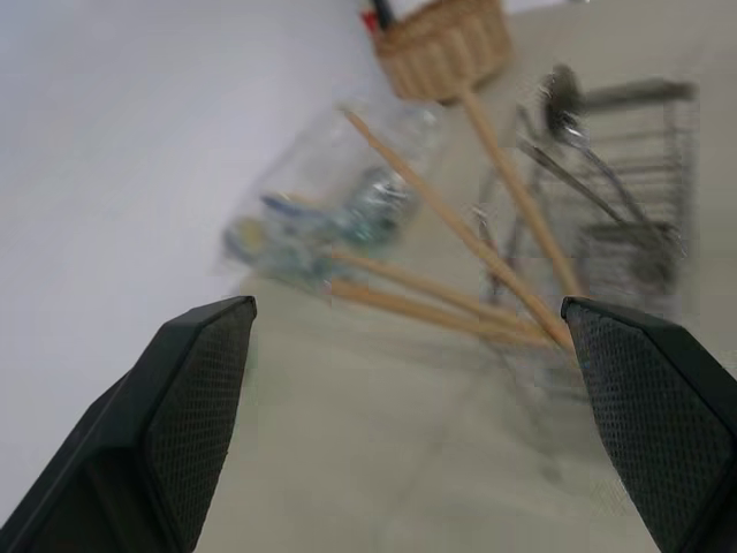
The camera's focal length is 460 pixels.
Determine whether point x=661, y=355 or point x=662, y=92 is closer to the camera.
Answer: point x=661, y=355
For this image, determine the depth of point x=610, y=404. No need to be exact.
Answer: ~8 cm
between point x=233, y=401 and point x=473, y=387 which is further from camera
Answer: point x=473, y=387
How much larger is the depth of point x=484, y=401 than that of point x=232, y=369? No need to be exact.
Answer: ~26 cm
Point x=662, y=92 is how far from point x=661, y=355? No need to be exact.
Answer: ~26 cm
